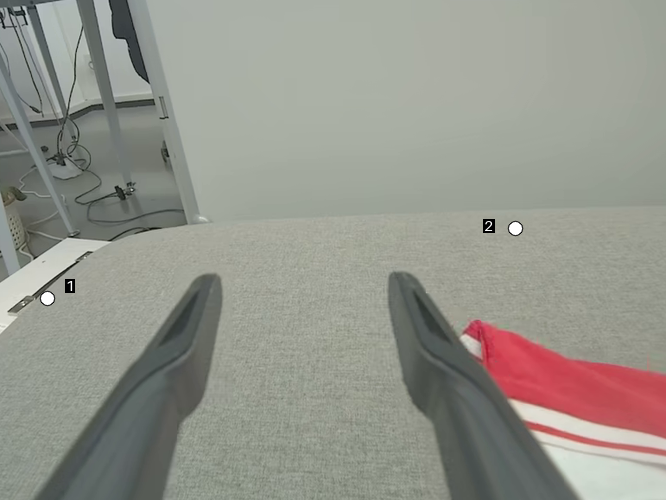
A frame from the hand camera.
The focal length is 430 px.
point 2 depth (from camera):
41.0 cm
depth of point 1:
39.3 cm
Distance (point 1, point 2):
46.1 cm
